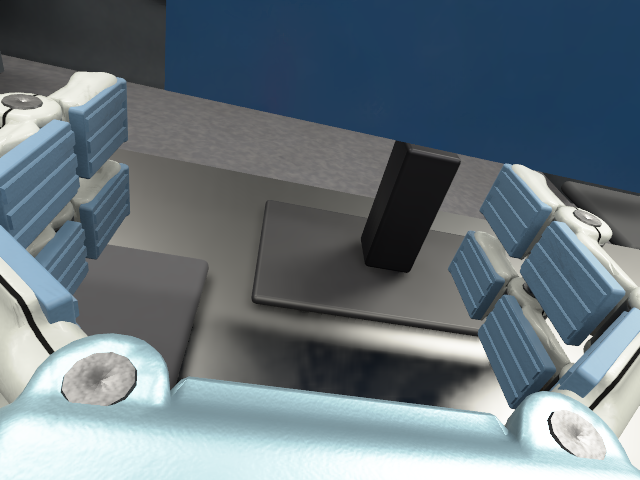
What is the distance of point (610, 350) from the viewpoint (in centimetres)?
7.7

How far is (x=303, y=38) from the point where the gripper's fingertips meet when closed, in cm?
26.8

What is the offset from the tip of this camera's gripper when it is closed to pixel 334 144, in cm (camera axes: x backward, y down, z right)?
(-257.9, -58.8, 9.5)

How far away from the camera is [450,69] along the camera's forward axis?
1.264 ft

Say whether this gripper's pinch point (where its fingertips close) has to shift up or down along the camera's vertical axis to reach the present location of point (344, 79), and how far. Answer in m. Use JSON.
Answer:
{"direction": "up", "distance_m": 0.127}

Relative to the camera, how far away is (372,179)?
2453 mm

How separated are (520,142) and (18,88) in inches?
108.31

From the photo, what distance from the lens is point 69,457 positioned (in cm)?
4.1

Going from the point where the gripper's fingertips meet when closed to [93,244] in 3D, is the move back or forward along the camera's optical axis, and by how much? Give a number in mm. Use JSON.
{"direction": "back", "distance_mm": 22}

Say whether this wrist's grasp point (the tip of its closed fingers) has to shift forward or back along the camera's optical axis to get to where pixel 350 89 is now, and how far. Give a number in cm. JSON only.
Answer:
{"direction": "forward", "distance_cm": 24.6}

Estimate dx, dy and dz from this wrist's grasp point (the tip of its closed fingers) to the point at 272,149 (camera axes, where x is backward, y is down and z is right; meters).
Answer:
(-2.315, -0.501, -0.269)

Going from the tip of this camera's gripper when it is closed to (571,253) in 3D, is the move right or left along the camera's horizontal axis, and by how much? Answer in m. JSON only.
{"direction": "right", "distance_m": 0.066}

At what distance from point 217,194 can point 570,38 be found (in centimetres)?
44.3

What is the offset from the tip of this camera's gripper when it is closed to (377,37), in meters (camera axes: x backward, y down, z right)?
(-0.220, -0.155, 0.052)

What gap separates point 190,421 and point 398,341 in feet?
1.42

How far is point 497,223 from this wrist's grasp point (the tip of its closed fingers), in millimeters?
63

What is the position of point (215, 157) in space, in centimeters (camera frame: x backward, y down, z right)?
(-223.3, -42.9, -54.3)

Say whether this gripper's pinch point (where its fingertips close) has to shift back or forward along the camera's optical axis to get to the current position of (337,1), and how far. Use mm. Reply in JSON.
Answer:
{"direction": "forward", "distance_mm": 203}

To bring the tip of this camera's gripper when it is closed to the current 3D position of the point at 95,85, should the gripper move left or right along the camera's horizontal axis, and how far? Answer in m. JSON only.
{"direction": "left", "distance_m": 0.057}

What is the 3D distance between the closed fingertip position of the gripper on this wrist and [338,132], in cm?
285.0
